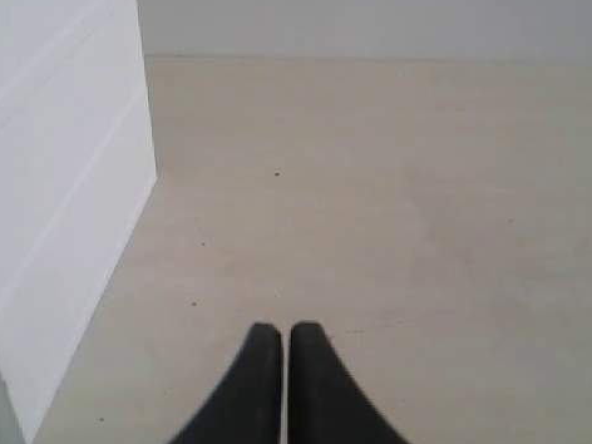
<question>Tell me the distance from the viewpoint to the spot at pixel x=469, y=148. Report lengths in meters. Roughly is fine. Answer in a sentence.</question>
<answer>The spot at pixel x=469, y=148 sits about 0.48 m away.</answer>
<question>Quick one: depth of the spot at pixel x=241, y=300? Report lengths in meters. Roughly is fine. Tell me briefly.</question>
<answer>Close to 0.34 m.</answer>
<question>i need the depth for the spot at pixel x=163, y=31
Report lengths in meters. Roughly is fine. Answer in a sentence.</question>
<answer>It's about 0.62 m away.</answer>
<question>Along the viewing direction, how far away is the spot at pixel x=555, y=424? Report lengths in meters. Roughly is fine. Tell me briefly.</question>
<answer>0.28 m or so.</answer>
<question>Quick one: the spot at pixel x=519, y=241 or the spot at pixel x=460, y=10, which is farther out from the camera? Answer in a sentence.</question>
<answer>The spot at pixel x=460, y=10 is the farther one.</answer>
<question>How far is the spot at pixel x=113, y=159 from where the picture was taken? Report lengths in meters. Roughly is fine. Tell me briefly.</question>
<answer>0.35 m or so.</answer>
